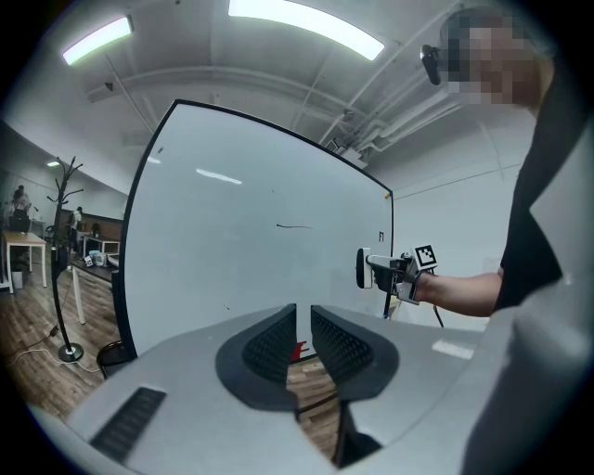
When you look at this picture and think about how far things are from the camera, which would you say is nearer, pixel x=362, y=222 or the black stroke located at x=295, y=226?
the black stroke located at x=295, y=226
Would you say pixel x=169, y=267 lies more than 20 inches from where the camera is? Write 1 for yes and 0 for no.
0
what depth is pixel x=404, y=297 at
11.4 inches
